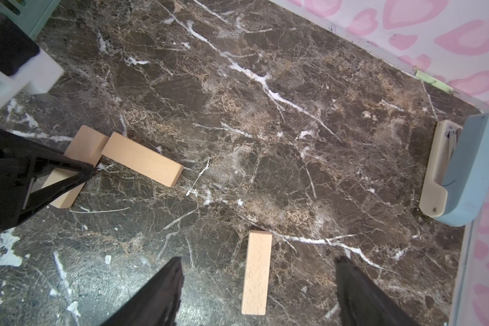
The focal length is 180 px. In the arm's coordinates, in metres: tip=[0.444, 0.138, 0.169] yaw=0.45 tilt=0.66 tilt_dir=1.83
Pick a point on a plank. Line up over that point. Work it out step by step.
Plank: at (89, 140)
Going straight down, the gripper lands at: (243, 226)
Offset right in the picture ≈ -0.185 m
Offset up in the picture ≈ 0.095 m
Picture right, in the arm's axes = (cos(yaw), sin(yaw)) = (cos(0.45), sin(0.45)) = (0.900, 0.435)
Picture up, in the arm's axes = (-sin(yaw), cos(yaw)) = (-0.435, 0.900)
Move = offset right × picture right + offset up × picture up = -0.185 × (0.900, 0.435) + 0.095 × (-0.435, 0.900) = (-0.208, 0.005) m
Target = tip + move = (0.444, 0.138) + (-0.208, 0.005) = (0.236, 0.143) m
Distance to move = √((-0.208)² + 0.005²) = 0.208 m
Lined up to begin with (within 0.02 m)? 0.208 ≥ 0.02, so no
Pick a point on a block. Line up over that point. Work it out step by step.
Block: at (124, 151)
Going straight down, the gripper lands at: (243, 226)
Offset right in the picture ≈ -0.147 m
Offset up in the picture ≈ 0.086 m
Picture right, in the arm's axes = (cos(yaw), sin(yaw)) = (cos(0.45), sin(0.45)) = (0.900, 0.435)
Picture up, in the arm's axes = (-sin(yaw), cos(yaw)) = (-0.435, 0.900)
Move = offset right × picture right + offset up × picture up = -0.147 × (0.900, 0.435) + 0.086 × (-0.435, 0.900) = (-0.170, 0.013) m
Target = tip + move = (0.444, 0.138) + (-0.170, 0.013) = (0.274, 0.151) m
Distance to move = √((-0.170)² + 0.013²) = 0.170 m
Lined up to begin with (within 0.02 m)? 0.170 ≥ 0.02, so no
